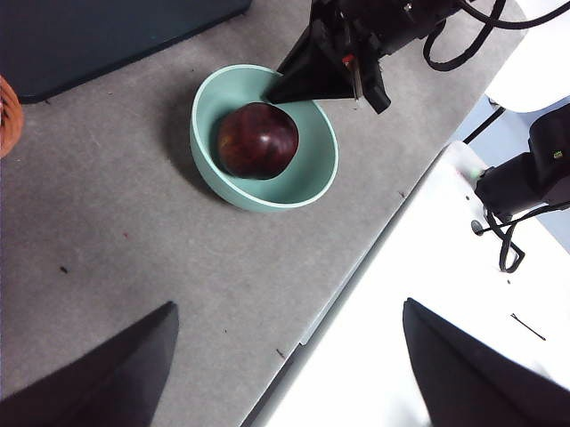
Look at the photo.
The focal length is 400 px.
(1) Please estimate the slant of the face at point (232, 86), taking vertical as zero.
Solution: 16 deg
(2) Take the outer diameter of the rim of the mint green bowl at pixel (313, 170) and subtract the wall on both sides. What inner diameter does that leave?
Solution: 11.3 centimeters
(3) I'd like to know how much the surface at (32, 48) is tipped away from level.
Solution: 2 deg
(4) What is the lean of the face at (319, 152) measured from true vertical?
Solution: 24 deg
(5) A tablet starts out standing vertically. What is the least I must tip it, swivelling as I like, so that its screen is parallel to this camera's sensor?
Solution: 55 deg
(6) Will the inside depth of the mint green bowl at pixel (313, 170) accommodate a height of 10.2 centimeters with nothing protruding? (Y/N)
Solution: N
